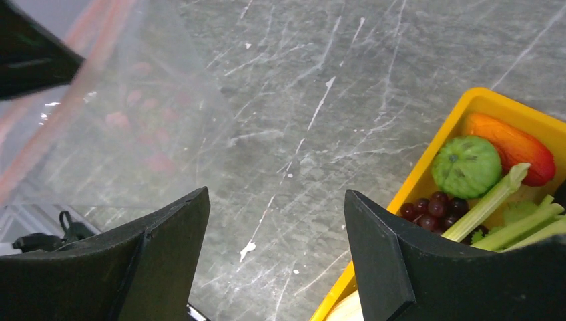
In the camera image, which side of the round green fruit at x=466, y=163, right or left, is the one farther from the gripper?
right
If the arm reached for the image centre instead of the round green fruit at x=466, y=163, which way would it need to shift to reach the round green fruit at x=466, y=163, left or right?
right
